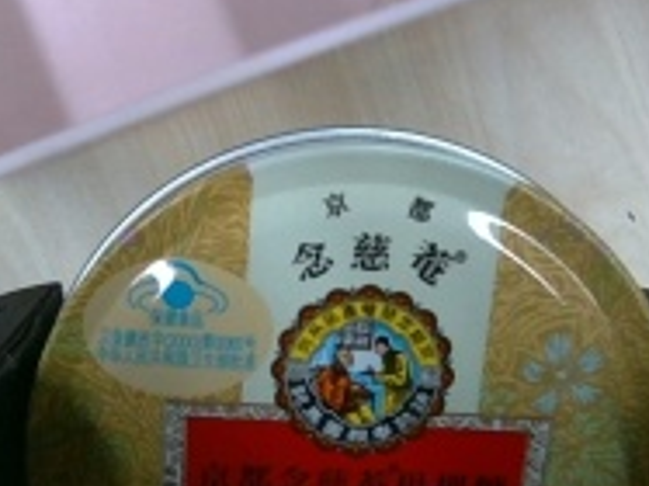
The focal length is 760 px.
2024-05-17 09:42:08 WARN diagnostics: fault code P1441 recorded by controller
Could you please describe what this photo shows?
A round, shiny container with gold patterned sides, a pale central band and Chinese characters is seen close up. It has an ornate emblem showing two people, with a red panel below it. Behind it are a pale wood-look surface and a pinkish area with a light edge, and dark shapes show at the sides.

How much larger is the depth of point x=577, y=130 than that of point x=317, y=161 in m? Round it. Return JSON.
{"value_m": 0.18}

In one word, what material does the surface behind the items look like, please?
Wood

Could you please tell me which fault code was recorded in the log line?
Fault code P1441

0.56 m: is point x=112, y=91 farther than that from the camera? Return JSON.
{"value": false}

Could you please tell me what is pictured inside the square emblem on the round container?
The emblem is round rather than square, and it shows two people.

